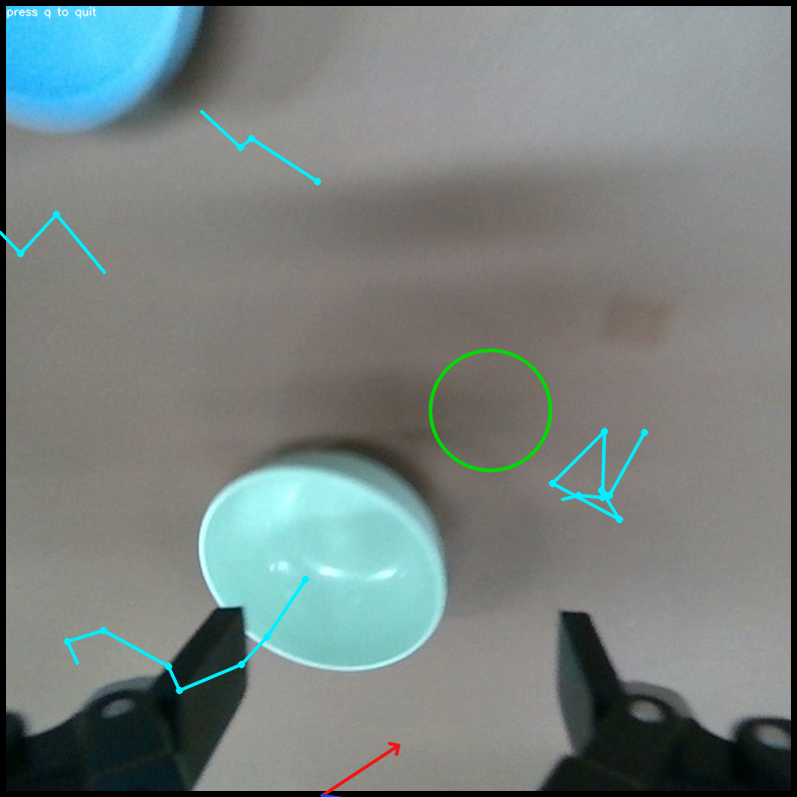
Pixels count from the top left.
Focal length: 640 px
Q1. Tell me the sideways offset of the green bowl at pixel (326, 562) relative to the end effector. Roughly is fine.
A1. Left by 0.06 m

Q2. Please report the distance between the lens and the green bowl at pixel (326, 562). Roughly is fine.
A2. 0.36 m

